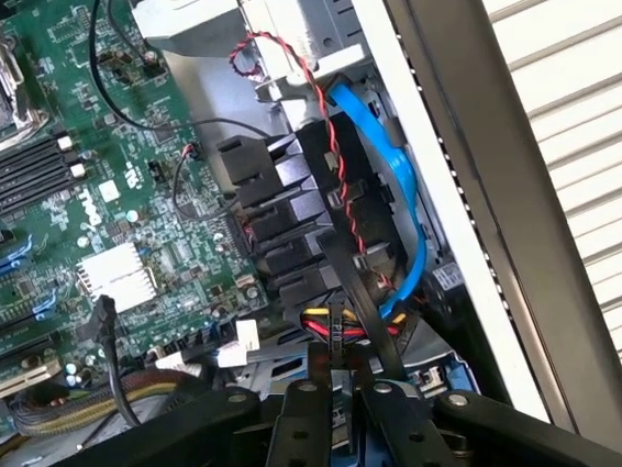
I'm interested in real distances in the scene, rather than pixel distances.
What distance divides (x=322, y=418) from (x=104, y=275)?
0.261 m

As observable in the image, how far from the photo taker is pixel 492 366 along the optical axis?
17.5 cm

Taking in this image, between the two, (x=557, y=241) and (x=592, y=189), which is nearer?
(x=557, y=241)

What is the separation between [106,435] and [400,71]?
265mm

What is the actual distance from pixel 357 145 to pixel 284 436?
0.172 m

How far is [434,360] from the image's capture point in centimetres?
19.0

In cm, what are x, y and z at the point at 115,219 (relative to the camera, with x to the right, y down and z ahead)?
(-14.4, -1.1, 31.5)

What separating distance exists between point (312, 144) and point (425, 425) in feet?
0.547

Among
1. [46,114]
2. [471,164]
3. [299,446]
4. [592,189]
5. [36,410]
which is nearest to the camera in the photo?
[299,446]

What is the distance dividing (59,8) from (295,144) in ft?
0.718

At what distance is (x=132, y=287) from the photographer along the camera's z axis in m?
0.308

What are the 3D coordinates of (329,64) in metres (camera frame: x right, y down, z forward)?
(0.007, -0.065, 0.168)

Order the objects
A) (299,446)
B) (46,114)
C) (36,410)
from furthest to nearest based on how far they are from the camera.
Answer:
(46,114), (36,410), (299,446)

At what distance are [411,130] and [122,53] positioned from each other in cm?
23.0

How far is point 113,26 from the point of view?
0.985 feet

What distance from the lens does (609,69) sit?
330 mm

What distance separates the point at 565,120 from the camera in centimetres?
33.6

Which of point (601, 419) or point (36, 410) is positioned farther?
point (36, 410)

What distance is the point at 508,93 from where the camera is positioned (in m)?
0.164

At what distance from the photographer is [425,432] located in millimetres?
87

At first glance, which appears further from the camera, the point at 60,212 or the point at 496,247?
the point at 60,212

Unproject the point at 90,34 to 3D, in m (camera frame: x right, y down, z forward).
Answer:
(-0.148, -0.133, 0.285)

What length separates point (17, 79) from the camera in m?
0.299
